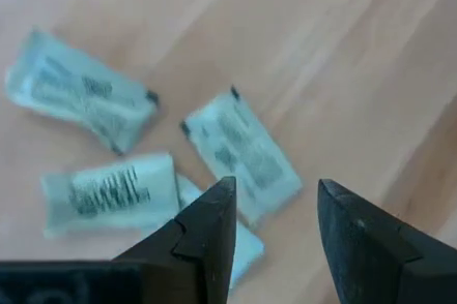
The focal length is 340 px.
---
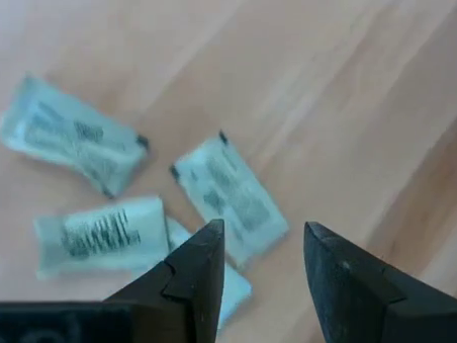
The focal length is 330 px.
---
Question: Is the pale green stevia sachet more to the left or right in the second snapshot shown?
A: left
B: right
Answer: A

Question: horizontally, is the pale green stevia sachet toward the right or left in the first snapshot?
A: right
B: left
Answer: B

